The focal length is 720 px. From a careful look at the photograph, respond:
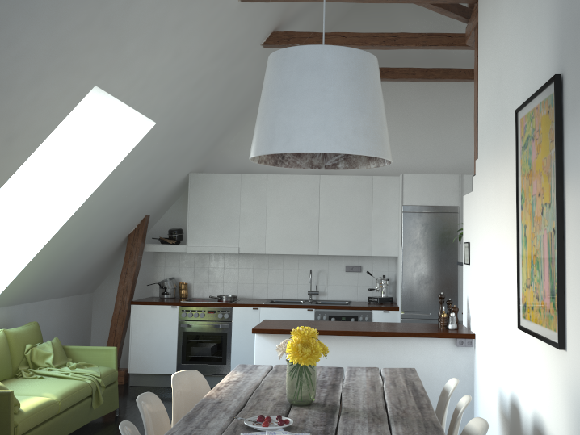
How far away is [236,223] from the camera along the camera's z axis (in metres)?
8.19

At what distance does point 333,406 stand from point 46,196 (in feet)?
12.6

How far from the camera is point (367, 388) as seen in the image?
12.8 ft

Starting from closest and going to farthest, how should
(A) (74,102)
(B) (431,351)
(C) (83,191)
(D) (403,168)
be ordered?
(A) (74,102) → (B) (431,351) → (C) (83,191) → (D) (403,168)

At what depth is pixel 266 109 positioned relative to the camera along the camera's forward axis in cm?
333

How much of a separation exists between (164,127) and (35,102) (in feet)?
7.08

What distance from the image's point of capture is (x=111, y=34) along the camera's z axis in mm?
4488

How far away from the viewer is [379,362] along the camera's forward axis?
17.8 feet

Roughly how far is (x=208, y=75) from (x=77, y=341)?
3.70 metres

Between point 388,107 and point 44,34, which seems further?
point 388,107

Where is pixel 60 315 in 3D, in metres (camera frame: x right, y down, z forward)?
(-2.44, 1.04, 7.86)

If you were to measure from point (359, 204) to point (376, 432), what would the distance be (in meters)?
5.22

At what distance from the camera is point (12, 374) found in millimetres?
6048

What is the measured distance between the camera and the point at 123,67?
4.97m

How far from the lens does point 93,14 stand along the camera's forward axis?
416 cm

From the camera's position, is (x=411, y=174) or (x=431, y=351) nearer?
(x=431, y=351)

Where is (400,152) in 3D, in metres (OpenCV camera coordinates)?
(1.32, -0.77, 8.50)

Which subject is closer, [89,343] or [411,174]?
[411,174]

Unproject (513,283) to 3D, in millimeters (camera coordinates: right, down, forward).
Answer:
(1266, 376, 4011)

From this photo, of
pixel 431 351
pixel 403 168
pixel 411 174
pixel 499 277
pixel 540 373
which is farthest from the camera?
pixel 403 168

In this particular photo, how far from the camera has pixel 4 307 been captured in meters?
6.65

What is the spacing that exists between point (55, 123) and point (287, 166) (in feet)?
6.09

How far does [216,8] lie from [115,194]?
221cm
